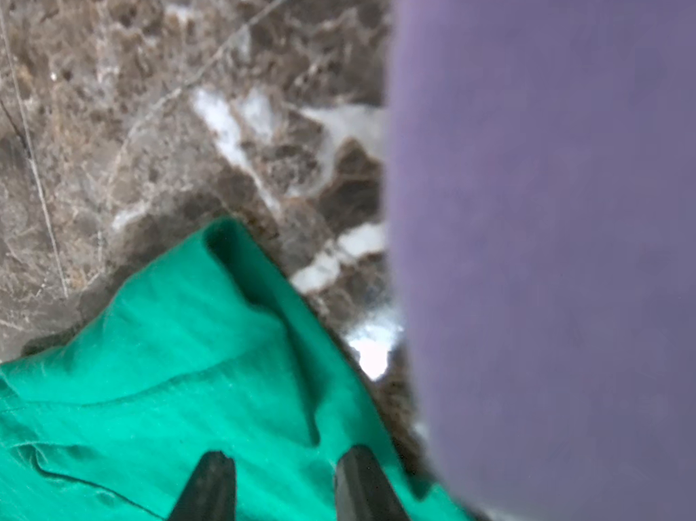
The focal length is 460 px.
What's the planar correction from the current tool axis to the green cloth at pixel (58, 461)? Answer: The in-plane displacement from the gripper axis to the green cloth at pixel (58, 461) amounts to 9.8 cm left and 8.8 cm down.
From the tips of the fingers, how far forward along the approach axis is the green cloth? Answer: Along the gripper's pointing direction, the green cloth lies ahead of the fingertips by 6.7 cm.
